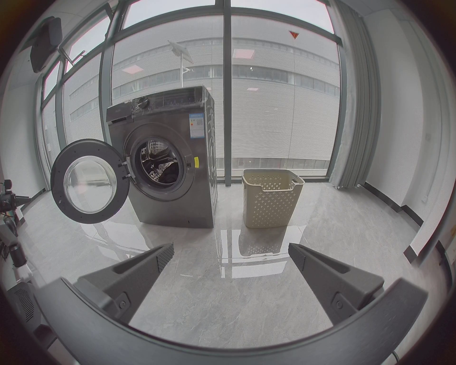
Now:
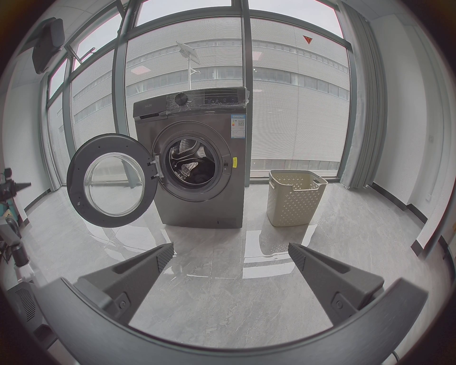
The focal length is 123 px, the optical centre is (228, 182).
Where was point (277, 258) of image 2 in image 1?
[245, 261]
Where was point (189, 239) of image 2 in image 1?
[162, 237]
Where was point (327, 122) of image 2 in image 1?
[314, 119]
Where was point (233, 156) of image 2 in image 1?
[195, 155]
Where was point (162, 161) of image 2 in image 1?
[132, 162]
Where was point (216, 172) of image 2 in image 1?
[180, 172]
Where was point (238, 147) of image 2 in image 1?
[198, 146]
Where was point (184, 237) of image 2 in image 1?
[157, 235]
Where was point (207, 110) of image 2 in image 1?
[167, 112]
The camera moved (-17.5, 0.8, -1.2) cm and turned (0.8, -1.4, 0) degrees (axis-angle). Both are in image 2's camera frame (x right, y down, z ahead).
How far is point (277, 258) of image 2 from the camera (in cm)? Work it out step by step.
Match in image 1: (245, 261)
Lens distortion: too large to triangulate
Estimated depth ≈ 60.5 cm
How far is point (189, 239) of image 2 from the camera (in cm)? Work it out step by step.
Match in image 1: (162, 237)
Lens distortion: too large to triangulate
Estimated depth ≈ 74.6 cm
